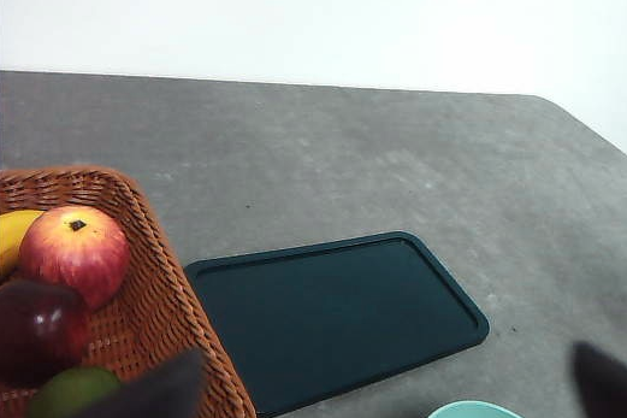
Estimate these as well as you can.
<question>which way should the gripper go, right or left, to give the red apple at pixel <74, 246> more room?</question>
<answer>right</answer>
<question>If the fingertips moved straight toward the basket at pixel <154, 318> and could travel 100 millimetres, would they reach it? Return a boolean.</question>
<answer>false</answer>
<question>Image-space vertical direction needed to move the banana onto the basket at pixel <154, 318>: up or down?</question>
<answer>down</answer>
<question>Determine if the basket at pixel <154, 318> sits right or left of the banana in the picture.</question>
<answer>right</answer>
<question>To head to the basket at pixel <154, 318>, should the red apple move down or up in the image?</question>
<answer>down</answer>
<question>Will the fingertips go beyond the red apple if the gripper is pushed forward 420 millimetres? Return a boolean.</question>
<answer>true</answer>
